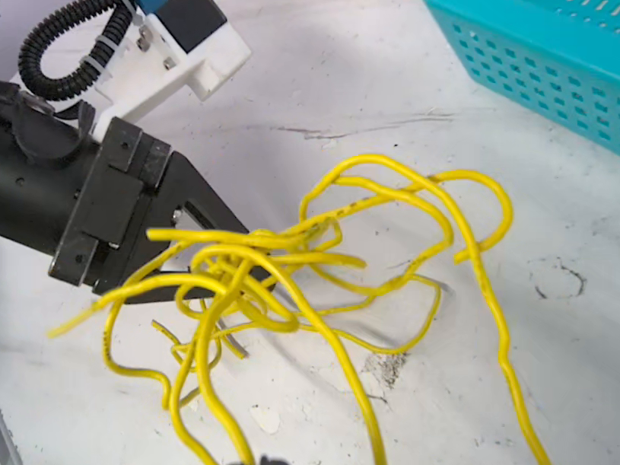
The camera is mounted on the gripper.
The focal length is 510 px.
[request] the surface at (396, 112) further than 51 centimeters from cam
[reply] no
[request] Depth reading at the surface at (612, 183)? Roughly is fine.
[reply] around 27 centimeters
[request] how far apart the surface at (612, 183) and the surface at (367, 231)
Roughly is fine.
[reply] around 12 centimeters
